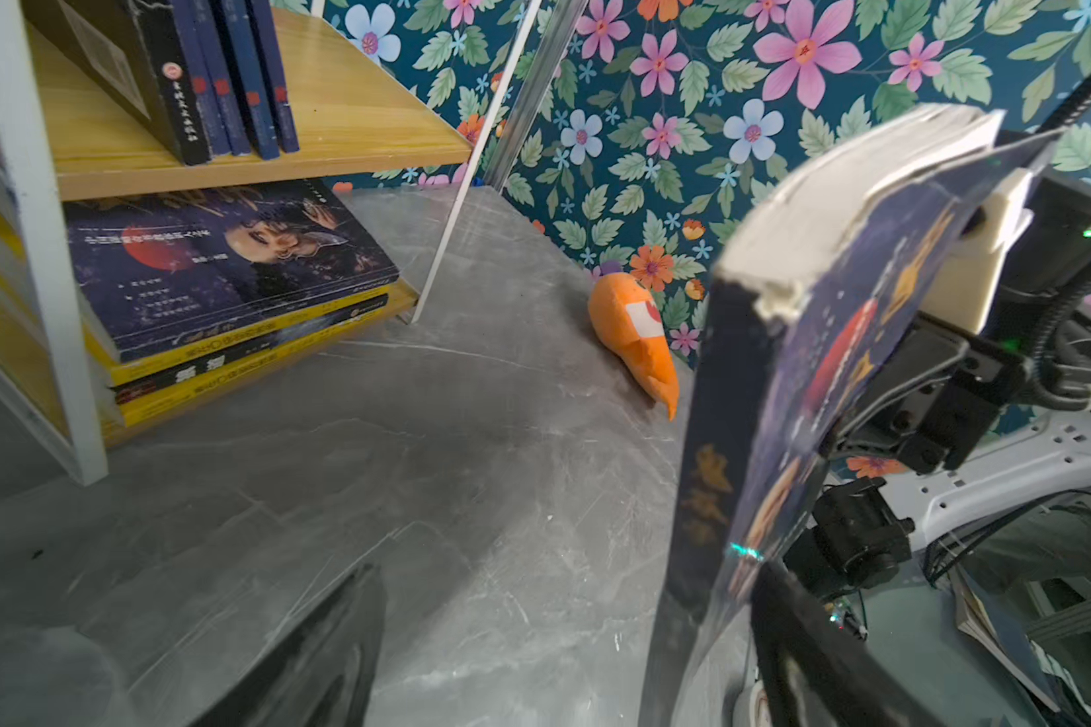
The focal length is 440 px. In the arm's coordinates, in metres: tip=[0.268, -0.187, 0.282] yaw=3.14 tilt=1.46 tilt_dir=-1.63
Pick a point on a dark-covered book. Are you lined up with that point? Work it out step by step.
Dark-covered book: at (773, 374)
Going straight down, the gripper lands at: (567, 591)
Offset right in the picture ≈ 0.002 m
Offset up in the picture ≈ 0.001 m
Picture right, in the arm's axes = (cos(yaw), sin(yaw)) = (cos(3.14), sin(3.14)) = (-1.000, 0.002)
Picture up, in the arm's axes = (-sin(yaw), cos(yaw)) = (-0.002, -1.000)
Move = offset right * picture right + offset up * picture up = 0.002 * (-1.000, 0.002) + 0.001 * (-0.002, -1.000) = (-0.002, -0.001) m
Target = tip + move = (0.268, -0.187) + (-0.002, -0.001) = (0.266, -0.188) m
Distance to move = sqrt((-0.002)^2 + (-0.001)^2) = 0.002 m
Lined up (within 0.02 m)? 0.002 < 0.02, so yes
